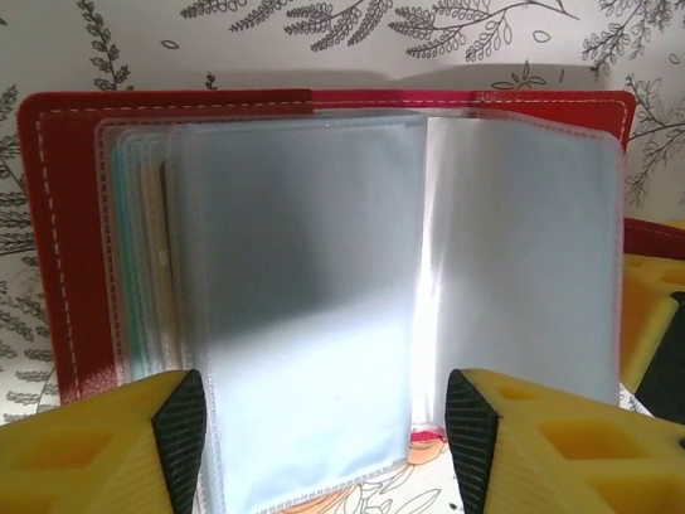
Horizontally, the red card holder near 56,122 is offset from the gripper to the left.
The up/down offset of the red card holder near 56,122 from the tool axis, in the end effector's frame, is 4.7cm up.
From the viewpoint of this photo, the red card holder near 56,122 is 9.3cm away.
